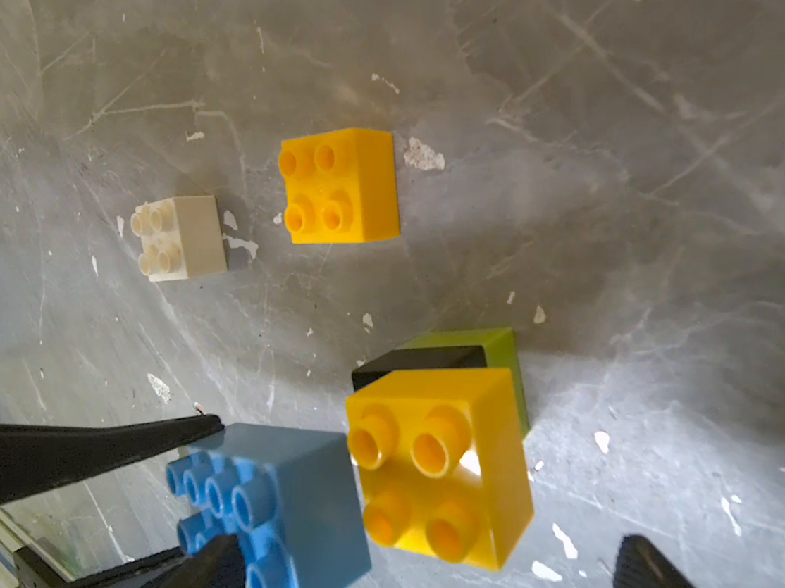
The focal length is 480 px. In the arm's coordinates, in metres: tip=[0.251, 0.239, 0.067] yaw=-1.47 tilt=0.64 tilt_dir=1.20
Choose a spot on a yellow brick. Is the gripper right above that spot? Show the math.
Yellow brick: pixel (438, 465)
Going straight down, the gripper lands at: (427, 557)
Gap right in the picture ≈ 0.003 m
Gap up in the picture ≈ 0.021 m
Picture right, in the arm's axes = (cos(yaw), sin(yaw)) = (cos(-1.47), sin(-1.47)) = (0.101, -0.995)
Picture up, in the arm's axes = (-sin(yaw), cos(yaw)) = (0.995, 0.101)
Move = gap right * picture right + gap up * picture up = 0.003 * (0.101, -0.995) + 0.021 * (0.995, 0.101) = (0.021, -0.001) m
New position = tip + move = (0.251, 0.239) + (0.021, -0.001) = (0.272, 0.238) m
Distance to move = sqrt(0.021^2 + (-0.001)^2) = 0.021 m
Lined up (within 0.02 m)? 0.021 >= 0.02, so no
